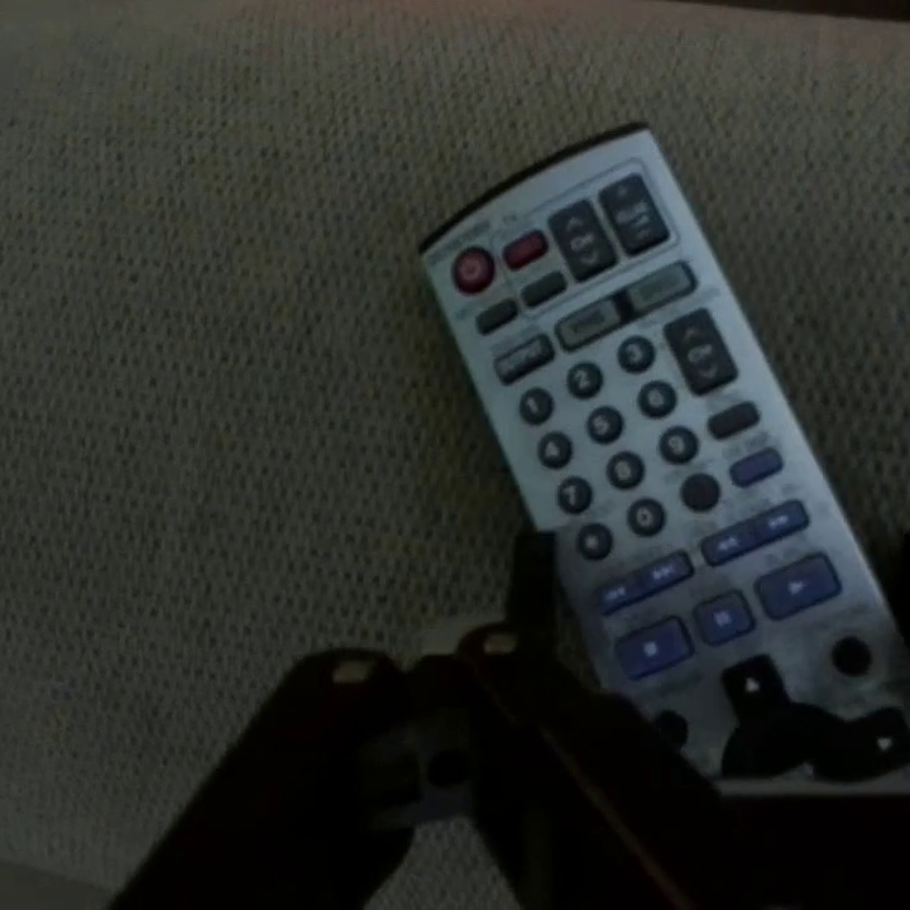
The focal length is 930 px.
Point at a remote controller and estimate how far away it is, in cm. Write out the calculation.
Position in the image: (726, 598)
Edges: (509, 179), (815, 776)
Apparent size = √((815 - 509)² + (776 - 179)²) = 671 px
Physical size ≈ 11.8 cm
Distance from the camera = focal length × physical size / apparent size = 930 × 11.8 / 671 = 16.4 cm
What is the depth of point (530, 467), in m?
0.166
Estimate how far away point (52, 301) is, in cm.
20.6
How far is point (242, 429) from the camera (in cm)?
19.5
